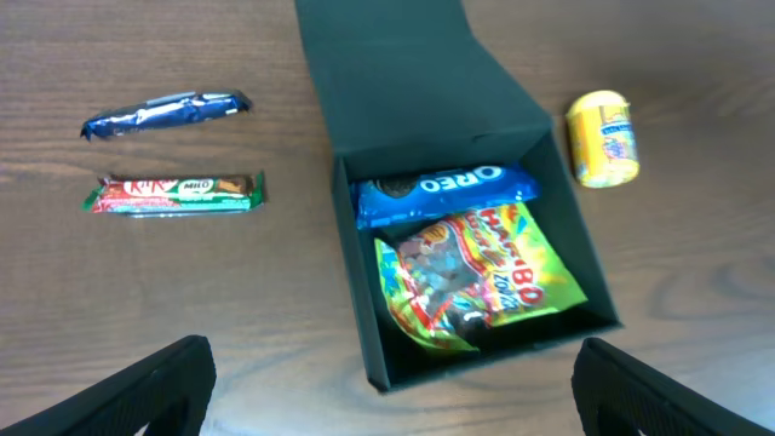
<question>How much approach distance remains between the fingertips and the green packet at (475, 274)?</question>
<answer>220 millimetres.</answer>
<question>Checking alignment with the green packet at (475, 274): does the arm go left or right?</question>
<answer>Right.</answer>
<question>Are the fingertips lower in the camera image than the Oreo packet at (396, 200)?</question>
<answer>Yes.</answer>
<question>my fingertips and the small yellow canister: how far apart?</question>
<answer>371 millimetres.</answer>
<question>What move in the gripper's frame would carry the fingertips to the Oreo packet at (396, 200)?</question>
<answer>Right by 5 millimetres, down by 64 millimetres and forward by 243 millimetres.</answer>
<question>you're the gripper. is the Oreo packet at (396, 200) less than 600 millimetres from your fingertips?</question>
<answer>Yes.</answer>
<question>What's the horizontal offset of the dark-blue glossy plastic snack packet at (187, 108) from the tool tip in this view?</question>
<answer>Left by 185 millimetres.</answer>
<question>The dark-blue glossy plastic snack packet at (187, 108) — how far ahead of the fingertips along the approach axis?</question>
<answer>291 millimetres.</answer>
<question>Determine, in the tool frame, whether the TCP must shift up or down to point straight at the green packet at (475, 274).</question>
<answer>Down.</answer>
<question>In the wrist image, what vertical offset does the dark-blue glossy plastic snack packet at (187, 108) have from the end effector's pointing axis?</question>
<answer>Up by 6 millimetres.</answer>
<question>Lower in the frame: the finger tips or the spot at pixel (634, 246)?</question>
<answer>The finger tips.</answer>
